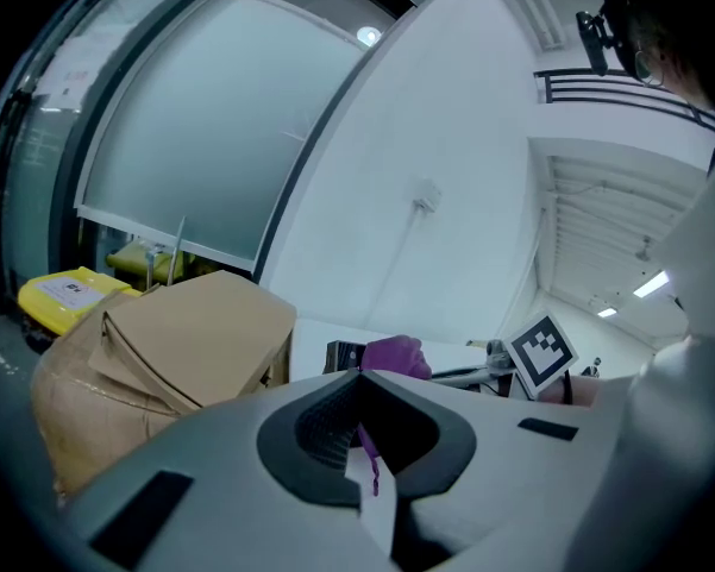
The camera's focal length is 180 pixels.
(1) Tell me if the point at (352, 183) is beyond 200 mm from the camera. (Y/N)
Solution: Y
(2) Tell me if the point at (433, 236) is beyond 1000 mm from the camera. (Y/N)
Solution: N
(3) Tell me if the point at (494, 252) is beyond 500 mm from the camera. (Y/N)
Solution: Y
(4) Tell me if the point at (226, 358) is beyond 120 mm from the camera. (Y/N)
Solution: Y
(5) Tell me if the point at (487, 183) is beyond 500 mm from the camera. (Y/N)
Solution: Y
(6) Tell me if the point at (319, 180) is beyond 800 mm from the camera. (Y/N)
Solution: N
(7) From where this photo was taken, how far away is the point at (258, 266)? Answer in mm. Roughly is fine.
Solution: 662
